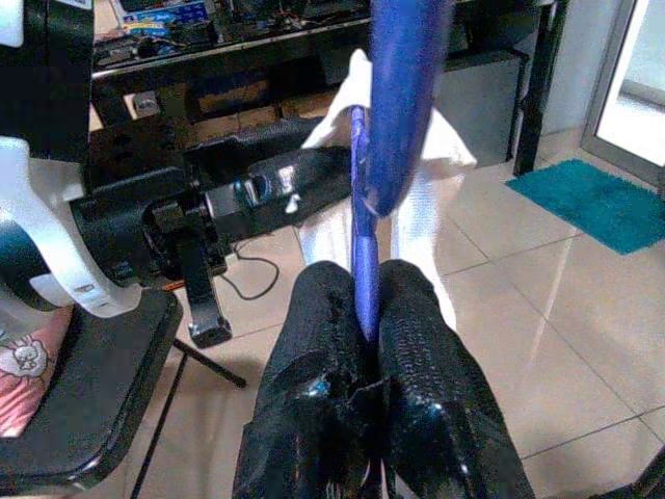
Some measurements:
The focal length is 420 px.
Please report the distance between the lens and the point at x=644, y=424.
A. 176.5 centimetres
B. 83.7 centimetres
B.
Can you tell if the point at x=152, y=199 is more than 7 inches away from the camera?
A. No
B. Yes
A.
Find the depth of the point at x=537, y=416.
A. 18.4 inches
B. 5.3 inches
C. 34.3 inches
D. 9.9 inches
C.
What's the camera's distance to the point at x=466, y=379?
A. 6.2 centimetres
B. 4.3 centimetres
A.
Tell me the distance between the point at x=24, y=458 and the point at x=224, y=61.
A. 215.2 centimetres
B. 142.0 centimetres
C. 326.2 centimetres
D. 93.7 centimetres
D.
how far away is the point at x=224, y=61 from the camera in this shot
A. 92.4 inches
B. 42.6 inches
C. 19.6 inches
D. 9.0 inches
B.
